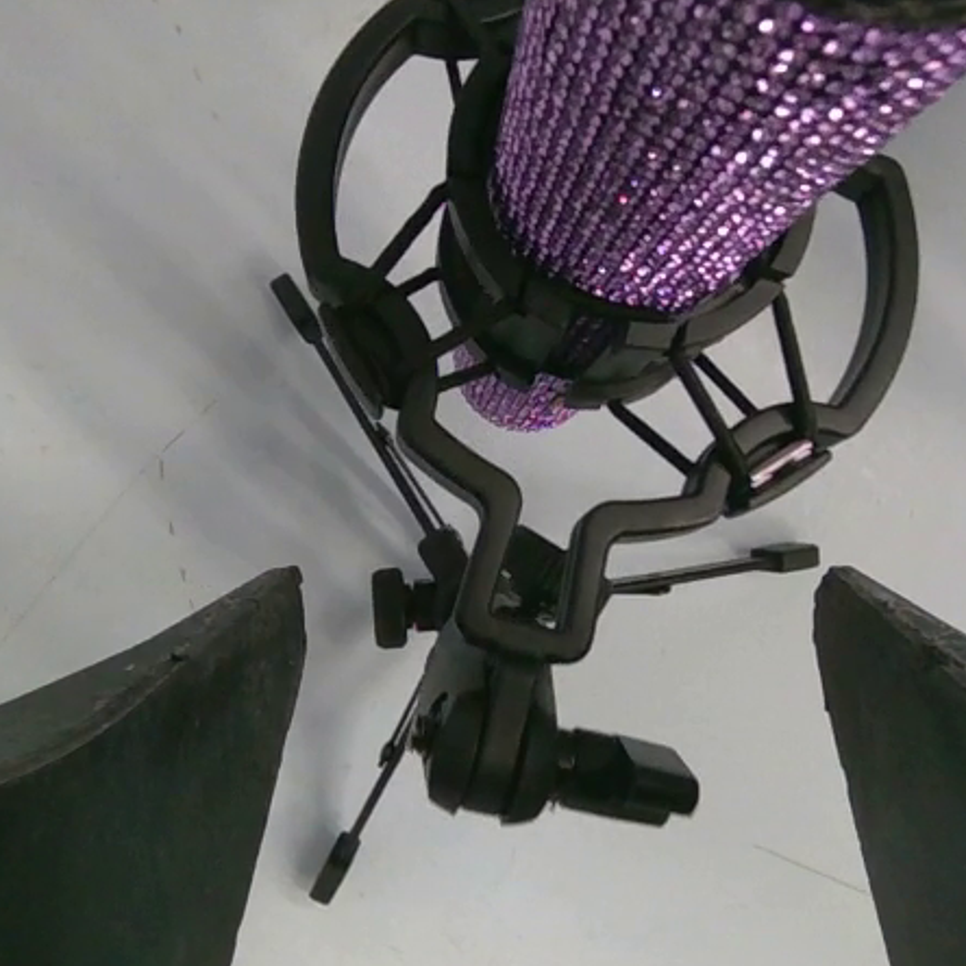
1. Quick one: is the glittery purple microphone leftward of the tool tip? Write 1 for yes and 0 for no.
0
